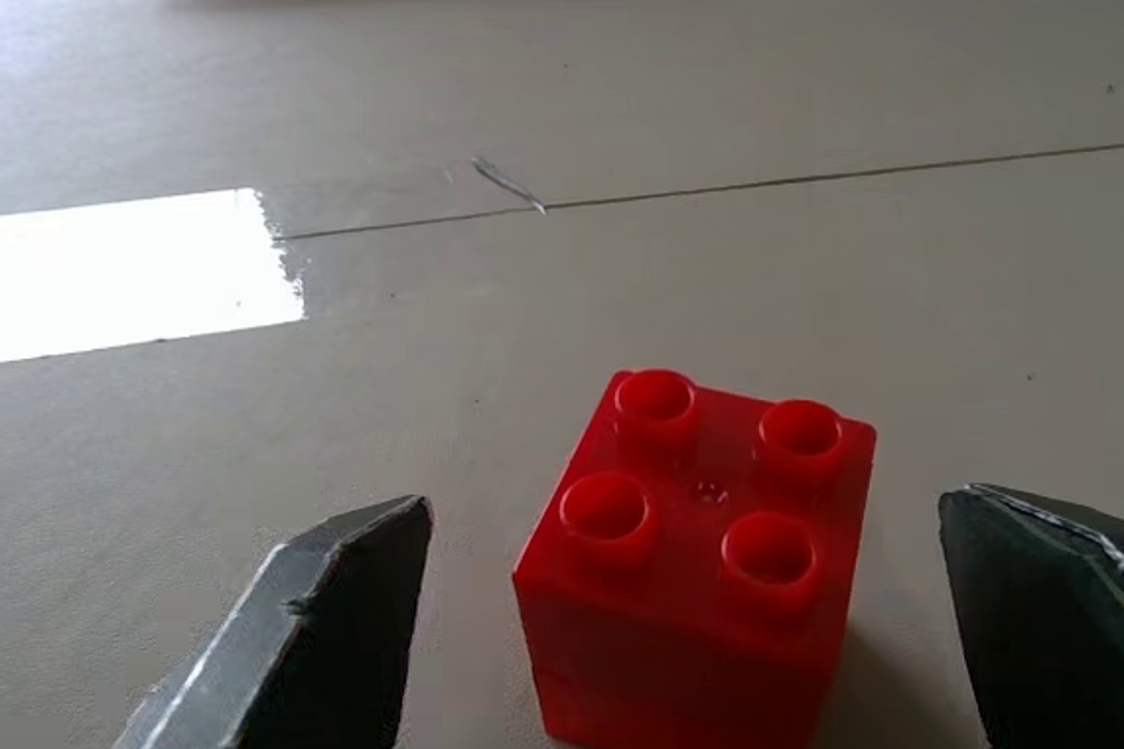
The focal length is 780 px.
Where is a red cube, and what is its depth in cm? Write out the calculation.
Pixel: (695, 578)
Edge pixels: (538, 522), (845, 623)
Apparent size = √((845 - 538)² + (623 - 522)²) = 323 px
Physical size ≈ 3.5 cm
Depth = focal length × physical size / apparent size = 780 × 3.5 / 323 = 8.5 cm
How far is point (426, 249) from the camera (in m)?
0.189
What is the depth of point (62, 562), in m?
0.125
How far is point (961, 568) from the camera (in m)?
0.087
